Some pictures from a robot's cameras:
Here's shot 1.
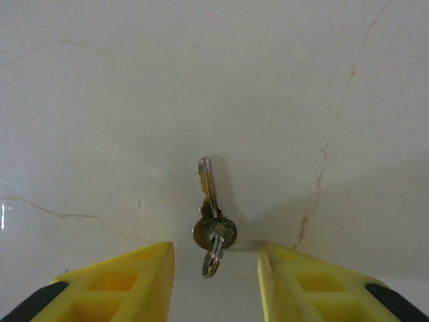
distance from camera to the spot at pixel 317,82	3.1 inches
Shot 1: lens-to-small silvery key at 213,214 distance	3.6 inches
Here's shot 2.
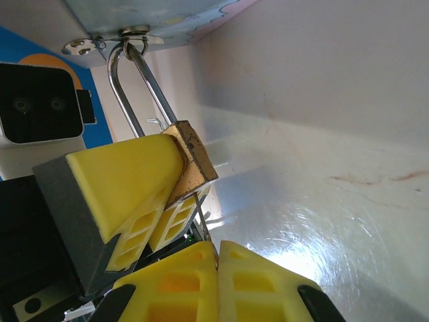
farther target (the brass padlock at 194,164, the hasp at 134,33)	the hasp
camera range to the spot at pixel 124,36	4.7 inches
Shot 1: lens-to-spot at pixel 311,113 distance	3.1 inches
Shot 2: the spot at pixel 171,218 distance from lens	4.6 inches
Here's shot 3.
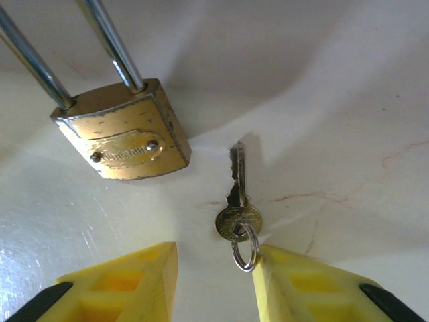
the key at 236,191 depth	3.4 inches
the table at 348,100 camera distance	2.8 inches
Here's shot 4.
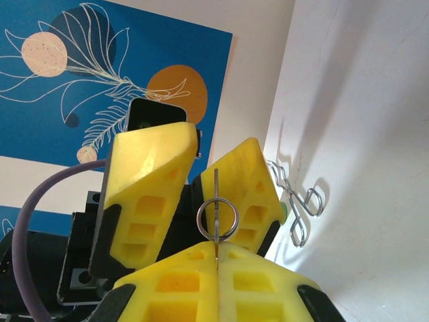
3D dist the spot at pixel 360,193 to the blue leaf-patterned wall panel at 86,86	25.0 inches
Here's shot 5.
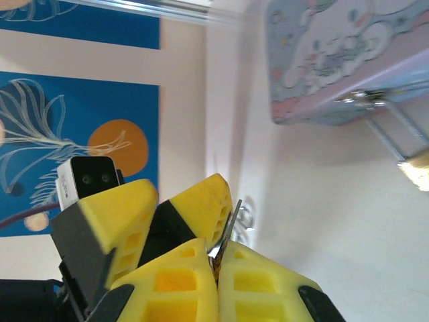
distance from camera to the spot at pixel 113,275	5.4 inches
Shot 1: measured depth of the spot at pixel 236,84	3.2 inches
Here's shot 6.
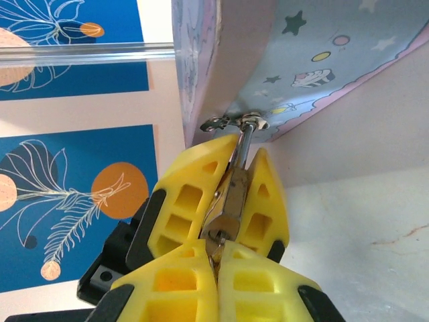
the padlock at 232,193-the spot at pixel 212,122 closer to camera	the padlock at 232,193
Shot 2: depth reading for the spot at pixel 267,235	5.7 inches
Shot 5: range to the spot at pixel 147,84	30.3 inches
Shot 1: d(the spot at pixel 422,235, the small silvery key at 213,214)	2.6 inches
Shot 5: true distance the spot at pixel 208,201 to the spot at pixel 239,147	12.6 inches
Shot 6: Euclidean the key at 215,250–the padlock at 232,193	0.9 inches
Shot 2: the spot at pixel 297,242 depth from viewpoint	4.4 inches
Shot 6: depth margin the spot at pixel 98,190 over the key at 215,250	26.5 inches
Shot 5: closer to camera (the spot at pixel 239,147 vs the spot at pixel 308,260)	the spot at pixel 308,260
